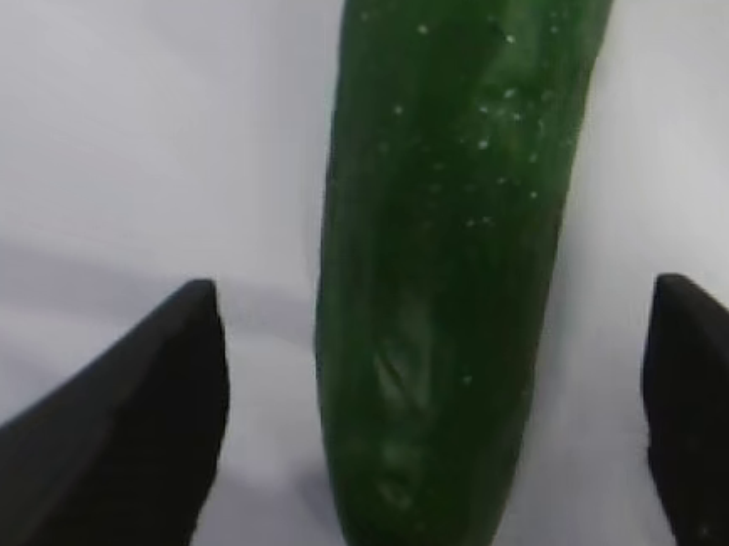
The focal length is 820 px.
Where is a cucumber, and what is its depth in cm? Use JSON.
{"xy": [469, 175], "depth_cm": 13.3}
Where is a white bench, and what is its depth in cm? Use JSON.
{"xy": [101, 41], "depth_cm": 18.8}
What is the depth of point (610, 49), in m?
0.166
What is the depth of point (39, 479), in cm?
7.1
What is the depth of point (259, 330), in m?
0.197
